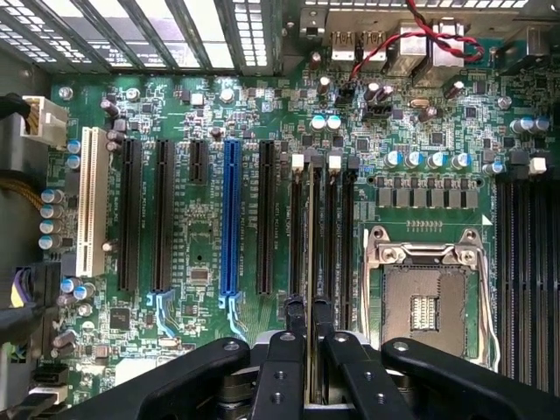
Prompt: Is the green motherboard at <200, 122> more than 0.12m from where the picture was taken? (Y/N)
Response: Y

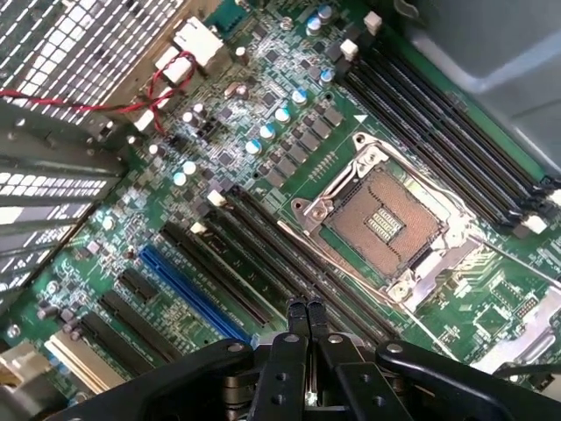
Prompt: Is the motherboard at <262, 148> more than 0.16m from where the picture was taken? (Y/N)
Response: Y

